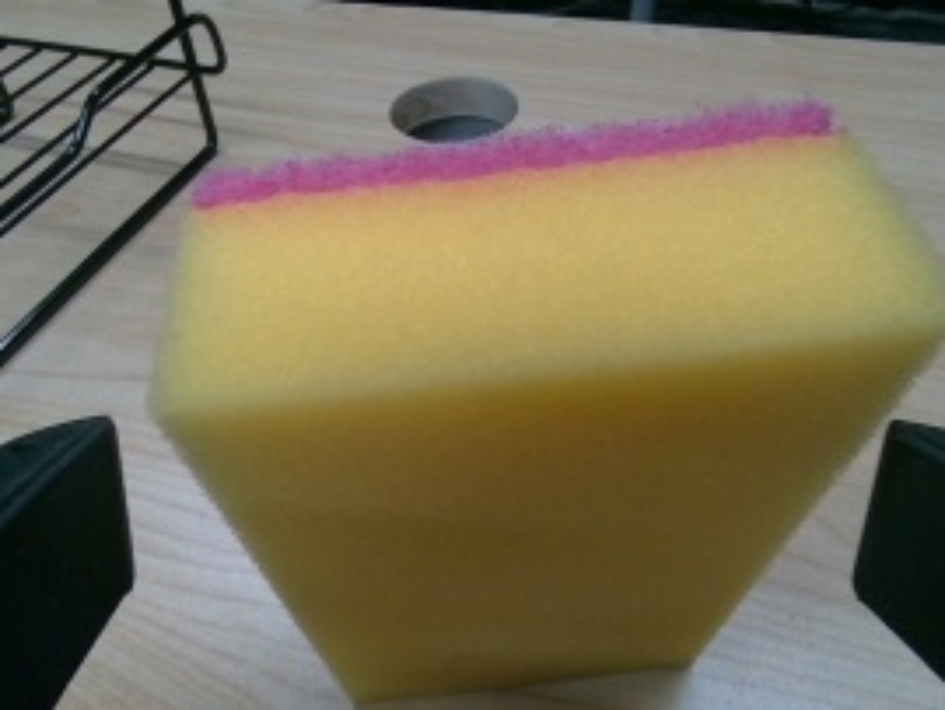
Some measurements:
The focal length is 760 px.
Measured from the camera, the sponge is 6.4 cm away.
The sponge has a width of 6.7 cm.
